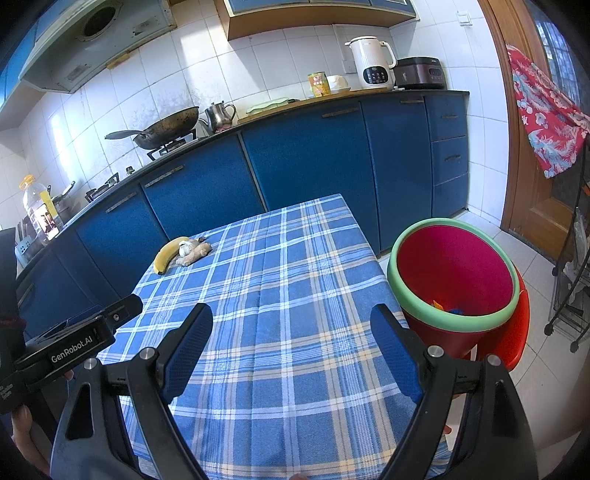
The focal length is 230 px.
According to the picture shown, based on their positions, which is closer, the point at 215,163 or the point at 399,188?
the point at 215,163

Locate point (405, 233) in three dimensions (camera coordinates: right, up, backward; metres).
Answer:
(0.203, 0.020, -0.375)

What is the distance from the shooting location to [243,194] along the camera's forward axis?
2.501 feet

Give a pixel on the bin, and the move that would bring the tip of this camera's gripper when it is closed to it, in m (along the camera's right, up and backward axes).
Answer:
[454, 273], offset (0.356, -0.028, -0.279)

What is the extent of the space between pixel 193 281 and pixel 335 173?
639 mm

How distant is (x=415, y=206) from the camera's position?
1.026m

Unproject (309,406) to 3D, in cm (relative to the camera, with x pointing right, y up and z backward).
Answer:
(1.6, -16.0, -18.2)

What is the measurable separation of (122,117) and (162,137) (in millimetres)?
507

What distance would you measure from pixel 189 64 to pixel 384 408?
1.441 m

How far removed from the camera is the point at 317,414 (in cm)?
17.2

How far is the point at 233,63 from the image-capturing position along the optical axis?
89.5cm

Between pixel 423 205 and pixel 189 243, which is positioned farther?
pixel 423 205

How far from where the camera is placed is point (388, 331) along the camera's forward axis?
0.304 ft

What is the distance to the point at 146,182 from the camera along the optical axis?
63.2cm

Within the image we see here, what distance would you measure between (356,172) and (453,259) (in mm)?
560

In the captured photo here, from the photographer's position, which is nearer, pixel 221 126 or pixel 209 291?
pixel 209 291

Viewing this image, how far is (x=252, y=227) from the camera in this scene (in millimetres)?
546

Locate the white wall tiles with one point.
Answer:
(207, 52)

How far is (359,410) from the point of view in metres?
0.164
